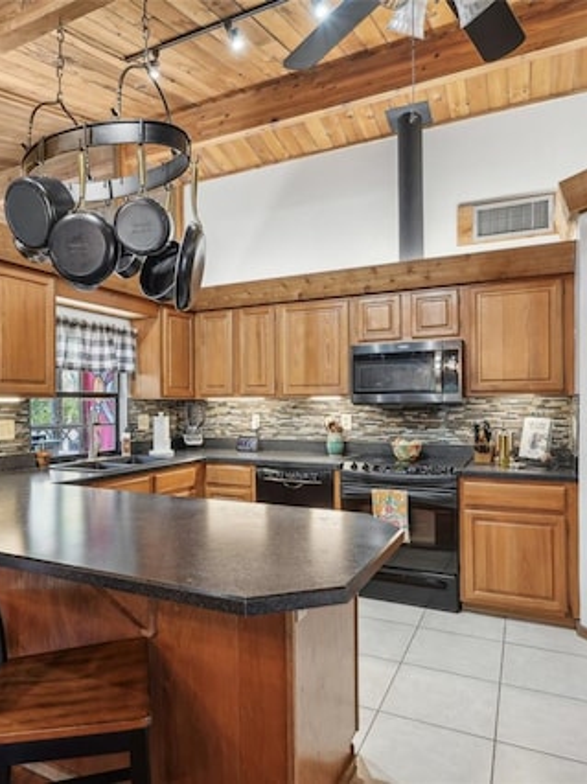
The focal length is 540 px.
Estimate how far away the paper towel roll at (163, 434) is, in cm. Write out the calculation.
Opposite edges: (163, 412), (161, 456)
Physical size ≈ 38.0 cm
Size in the image = √((163 - 161)² + (456 - 412)²) = 44 px
Depth = focal length × physical size / size in the image = 540 × 38.0 / 44 = 466.4 cm
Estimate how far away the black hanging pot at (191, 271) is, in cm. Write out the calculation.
Opposite edges: (196, 221), (183, 311)
Physical size ≈ 31.6 cm
Size in the image = √((196 - 183)² + (311 - 221)²) = 91 px
Depth = focal length × physical size / size in the image = 540 × 31.6 / 91 = 187.5 cm
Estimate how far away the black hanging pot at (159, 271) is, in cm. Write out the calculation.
Opposite edges: (171, 241), (163, 301)
Physical size ≈ 24.1 cm
Size in the image = √((171 - 163)² + (301 - 241)²) = 61 px
Depth = focal length × physical size / size in the image = 540 × 24.1 / 61 = 213.3 cm
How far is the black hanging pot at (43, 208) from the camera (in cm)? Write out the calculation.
Opposite edges: (39, 175), (39, 250)
Physical size ≈ 25.1 cm
Size in the image = 250 - 175 = 75 px
Depth = focal length × physical size / size in the image = 540 × 25.1 / 75 = 180.7 cm
